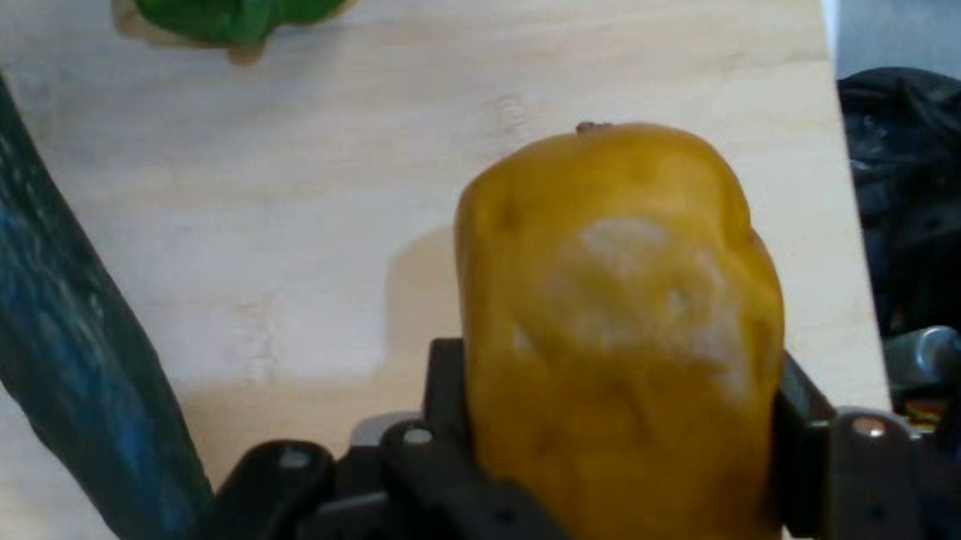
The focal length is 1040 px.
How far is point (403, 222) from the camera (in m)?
0.277
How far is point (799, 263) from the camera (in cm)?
27.6
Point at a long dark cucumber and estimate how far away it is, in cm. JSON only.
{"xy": [68, 348], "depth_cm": 24.2}
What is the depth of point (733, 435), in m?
0.144
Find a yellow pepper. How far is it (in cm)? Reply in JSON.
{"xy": [624, 305], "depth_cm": 14.1}
